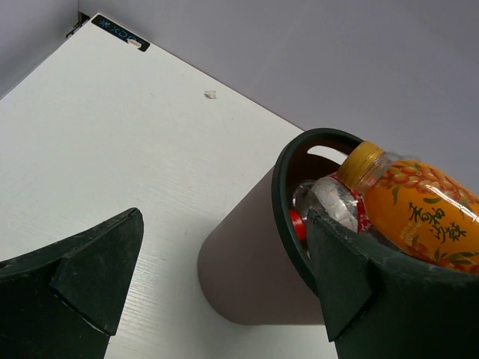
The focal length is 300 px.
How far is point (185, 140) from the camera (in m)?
0.528
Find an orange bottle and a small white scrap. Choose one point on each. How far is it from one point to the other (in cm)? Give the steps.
Orange bottle: at (423, 211), depth ≈ 19.6 cm
Small white scrap: at (208, 93), depth ≈ 61.0 cm
Offset across the image ≈ 27.2 cm
Depth offset = 61.0 - 19.6 = 41.4 cm
Straight-line distance = √(offset across the image² + depth offset²) = √(27.2² + 41.4²) = 49.5 cm
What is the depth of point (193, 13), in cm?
54.0
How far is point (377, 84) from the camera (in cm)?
56.4
